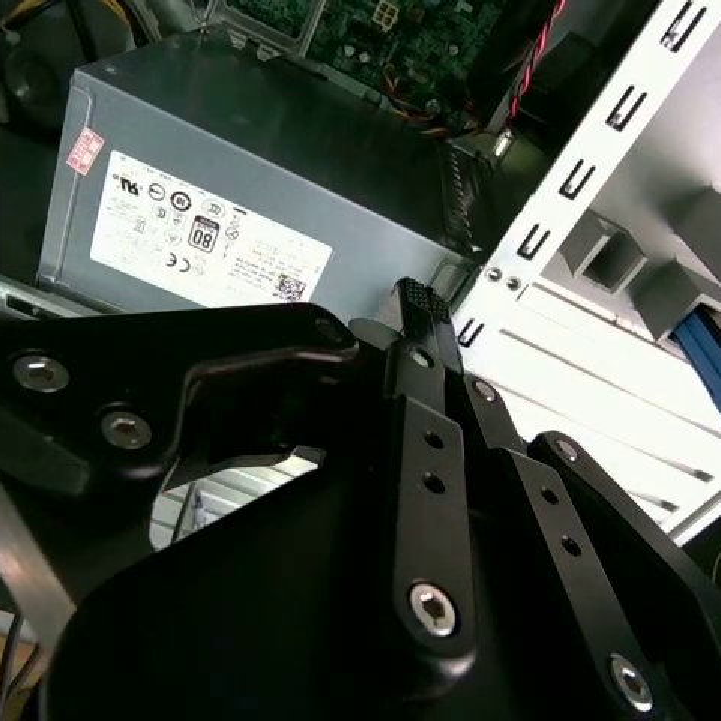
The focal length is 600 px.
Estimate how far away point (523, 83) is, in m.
0.16
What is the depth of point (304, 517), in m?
0.08
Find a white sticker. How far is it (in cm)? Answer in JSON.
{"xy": [170, 233], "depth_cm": 20.3}
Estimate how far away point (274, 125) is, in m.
0.22
